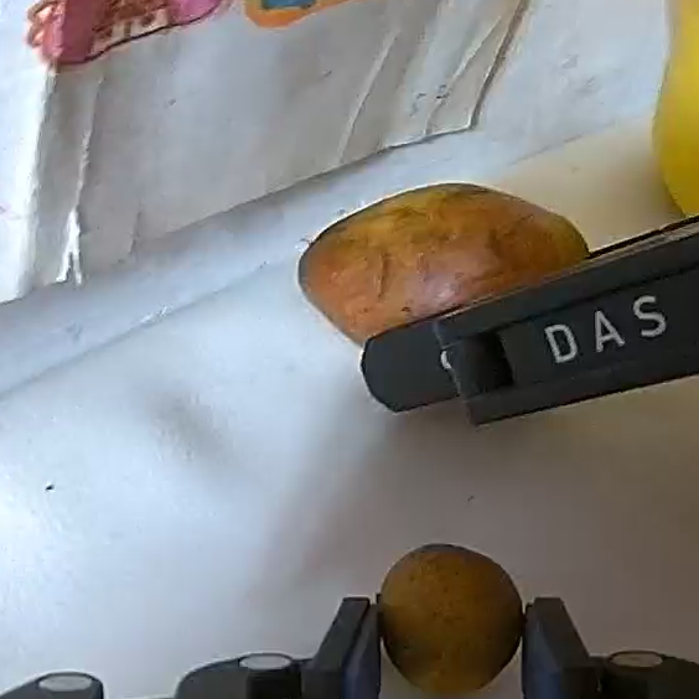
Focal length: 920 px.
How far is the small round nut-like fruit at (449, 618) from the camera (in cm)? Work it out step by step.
True span: about 2.3 cm
Edge pixels: (449, 545), (449, 693)
Apparent span = 693 - 545 = 148 px
Depth = focal length * true span / apparent span = 920 * 2.3 / 148 = 14.3 cm
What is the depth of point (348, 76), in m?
0.222
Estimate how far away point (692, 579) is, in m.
0.215
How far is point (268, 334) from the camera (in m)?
0.229
